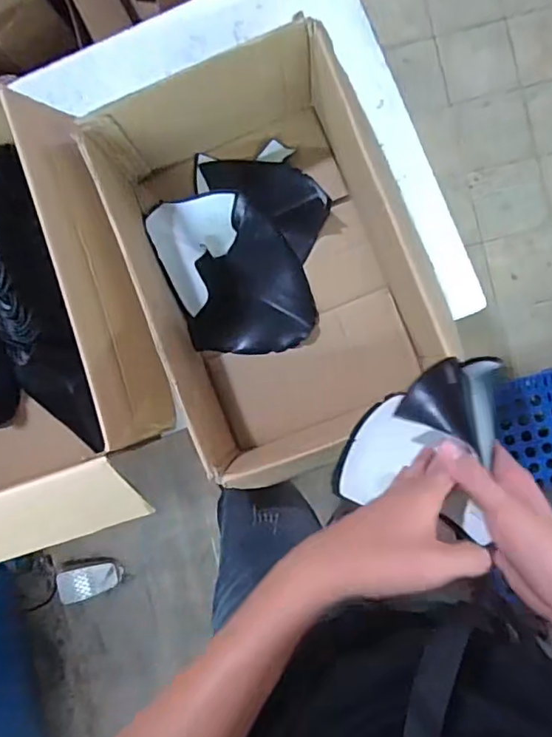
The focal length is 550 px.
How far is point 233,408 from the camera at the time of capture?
83.3 centimetres

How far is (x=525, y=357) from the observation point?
158.3 centimetres

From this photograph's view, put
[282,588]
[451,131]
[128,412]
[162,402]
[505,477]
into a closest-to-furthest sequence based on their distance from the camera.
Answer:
[282,588] → [505,477] → [128,412] → [162,402] → [451,131]

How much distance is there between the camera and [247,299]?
80.6cm

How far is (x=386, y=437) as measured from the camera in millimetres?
547

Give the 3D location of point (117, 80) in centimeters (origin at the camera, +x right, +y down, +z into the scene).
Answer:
(-24.6, -44.8, 86.1)

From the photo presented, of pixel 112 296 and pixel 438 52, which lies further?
pixel 438 52

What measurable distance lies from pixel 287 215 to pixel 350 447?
1.359 ft

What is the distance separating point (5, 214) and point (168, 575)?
1.020 m

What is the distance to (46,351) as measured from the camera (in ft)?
2.463

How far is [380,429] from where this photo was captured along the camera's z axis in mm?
552

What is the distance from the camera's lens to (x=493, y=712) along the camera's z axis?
14.77 inches

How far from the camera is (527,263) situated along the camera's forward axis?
1546 mm

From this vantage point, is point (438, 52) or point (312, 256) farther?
point (438, 52)

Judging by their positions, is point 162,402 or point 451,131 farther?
point 451,131

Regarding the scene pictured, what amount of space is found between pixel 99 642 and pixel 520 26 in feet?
6.613

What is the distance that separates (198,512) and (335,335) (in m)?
0.780

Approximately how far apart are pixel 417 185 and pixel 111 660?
135.0 cm

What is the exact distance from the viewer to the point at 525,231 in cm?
154.3

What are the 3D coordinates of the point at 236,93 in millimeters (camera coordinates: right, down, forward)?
(-53, -366, 738)

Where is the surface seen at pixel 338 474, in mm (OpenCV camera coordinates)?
(59, 100, 520)

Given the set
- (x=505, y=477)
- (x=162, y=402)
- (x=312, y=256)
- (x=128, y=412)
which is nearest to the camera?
(x=505, y=477)

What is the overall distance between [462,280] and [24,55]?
109.3cm
